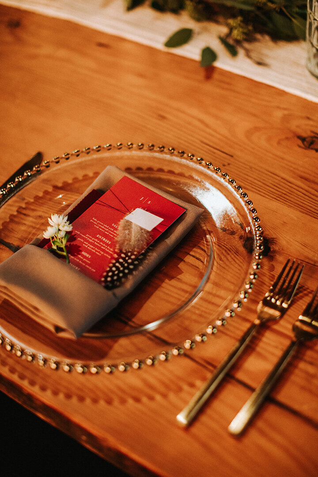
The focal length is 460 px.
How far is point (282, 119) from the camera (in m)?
0.581
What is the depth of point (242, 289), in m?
0.426
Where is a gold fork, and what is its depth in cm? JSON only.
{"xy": [264, 316], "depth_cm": 41.5}
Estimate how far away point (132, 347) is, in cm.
40.2
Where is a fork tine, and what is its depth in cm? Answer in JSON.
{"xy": [295, 283], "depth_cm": 43.1}
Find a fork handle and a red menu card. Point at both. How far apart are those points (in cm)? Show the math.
Fork handle: pixel (215, 379), depth: about 38.5 cm
Red menu card: pixel (107, 220), depth: about 45.2 cm
Offset in the image plane: about 16.7 cm
Depth offset = 45.2 - 38.5 = 6.7 cm
Straight-line distance = sqrt(offset in the image plane^2 + depth offset^2) = sqrt(16.7^2 + 6.7^2) = 18.0 cm
